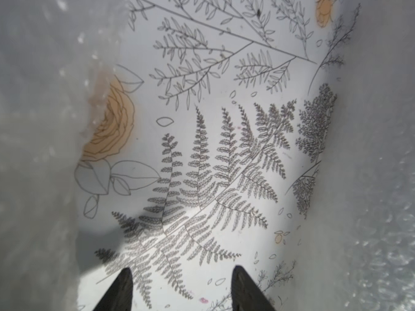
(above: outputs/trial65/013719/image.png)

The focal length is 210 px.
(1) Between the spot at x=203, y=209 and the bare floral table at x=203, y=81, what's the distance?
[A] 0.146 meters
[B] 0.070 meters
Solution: [B] 0.070 meters
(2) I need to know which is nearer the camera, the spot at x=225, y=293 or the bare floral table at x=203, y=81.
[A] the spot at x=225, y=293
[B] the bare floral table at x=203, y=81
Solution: [B] the bare floral table at x=203, y=81
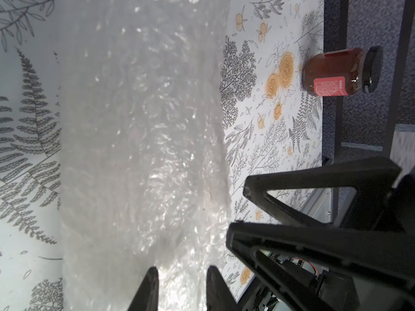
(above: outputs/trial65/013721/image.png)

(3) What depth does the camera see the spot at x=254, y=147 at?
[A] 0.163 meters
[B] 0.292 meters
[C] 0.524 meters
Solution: [B] 0.292 meters
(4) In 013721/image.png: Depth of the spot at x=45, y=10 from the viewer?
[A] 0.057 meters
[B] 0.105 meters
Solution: [B] 0.105 meters
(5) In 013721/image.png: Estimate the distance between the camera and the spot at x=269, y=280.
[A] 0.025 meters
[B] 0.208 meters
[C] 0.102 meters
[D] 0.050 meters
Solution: [C] 0.102 meters
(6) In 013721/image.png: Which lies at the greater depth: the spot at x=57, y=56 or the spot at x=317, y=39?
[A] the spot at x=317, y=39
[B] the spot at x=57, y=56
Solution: [A] the spot at x=317, y=39
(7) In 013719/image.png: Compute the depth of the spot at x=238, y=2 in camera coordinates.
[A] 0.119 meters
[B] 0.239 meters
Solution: [A] 0.119 meters
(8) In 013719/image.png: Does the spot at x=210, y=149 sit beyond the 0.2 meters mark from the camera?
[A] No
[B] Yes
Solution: [A] No
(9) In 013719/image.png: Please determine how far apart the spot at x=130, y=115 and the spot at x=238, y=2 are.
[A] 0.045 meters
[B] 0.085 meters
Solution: [B] 0.085 meters
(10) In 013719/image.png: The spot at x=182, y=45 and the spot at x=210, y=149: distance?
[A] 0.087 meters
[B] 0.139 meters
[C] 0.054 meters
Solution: [C] 0.054 meters
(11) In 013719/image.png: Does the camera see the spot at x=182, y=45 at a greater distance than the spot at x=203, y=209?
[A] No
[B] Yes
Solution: [A] No
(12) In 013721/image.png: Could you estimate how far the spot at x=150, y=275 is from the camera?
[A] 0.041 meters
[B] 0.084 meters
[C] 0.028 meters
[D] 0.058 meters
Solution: [B] 0.084 meters
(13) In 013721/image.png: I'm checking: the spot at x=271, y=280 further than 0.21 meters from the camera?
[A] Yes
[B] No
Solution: [B] No
